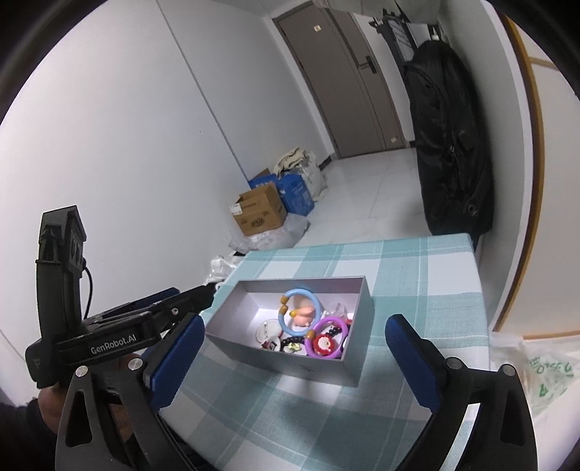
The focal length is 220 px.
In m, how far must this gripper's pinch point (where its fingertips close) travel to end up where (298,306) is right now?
0.168

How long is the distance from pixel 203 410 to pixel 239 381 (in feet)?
0.220

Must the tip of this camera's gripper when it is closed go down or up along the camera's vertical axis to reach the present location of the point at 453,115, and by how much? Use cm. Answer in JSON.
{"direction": "up", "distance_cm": 26.7}

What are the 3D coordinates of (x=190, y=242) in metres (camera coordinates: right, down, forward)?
(-0.578, -0.049, 1.131)

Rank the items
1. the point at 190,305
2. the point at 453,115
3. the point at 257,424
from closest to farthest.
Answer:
the point at 190,305 → the point at 257,424 → the point at 453,115

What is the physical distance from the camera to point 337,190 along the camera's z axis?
1.733 m

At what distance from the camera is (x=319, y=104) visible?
6.953ft

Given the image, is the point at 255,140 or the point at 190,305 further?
the point at 255,140

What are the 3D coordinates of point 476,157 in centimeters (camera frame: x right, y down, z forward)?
(32.5, -16.9, 27.8)

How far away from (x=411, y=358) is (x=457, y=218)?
403 mm

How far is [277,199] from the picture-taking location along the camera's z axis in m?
1.304

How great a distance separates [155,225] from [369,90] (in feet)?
7.435

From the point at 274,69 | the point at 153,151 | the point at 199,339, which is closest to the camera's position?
the point at 199,339

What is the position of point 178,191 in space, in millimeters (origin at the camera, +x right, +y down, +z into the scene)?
(-636, -326, 1058)

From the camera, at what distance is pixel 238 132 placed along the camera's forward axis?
1379mm

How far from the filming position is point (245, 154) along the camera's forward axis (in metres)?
1.445

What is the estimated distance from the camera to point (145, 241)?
91.8 centimetres

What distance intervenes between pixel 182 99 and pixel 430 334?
1525mm

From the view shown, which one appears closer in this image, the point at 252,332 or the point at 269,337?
the point at 269,337

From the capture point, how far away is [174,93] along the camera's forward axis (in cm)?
93.4

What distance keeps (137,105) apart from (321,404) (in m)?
1.404

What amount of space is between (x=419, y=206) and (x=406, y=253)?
3.331 ft

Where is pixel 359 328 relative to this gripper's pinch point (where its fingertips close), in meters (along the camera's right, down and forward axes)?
(0.057, 0.035, 0.063)

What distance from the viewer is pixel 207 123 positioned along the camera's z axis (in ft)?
3.815

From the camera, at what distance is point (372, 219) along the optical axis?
3.992 ft

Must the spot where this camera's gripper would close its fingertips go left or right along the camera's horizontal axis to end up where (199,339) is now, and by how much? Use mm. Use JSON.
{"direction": "left", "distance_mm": 48}
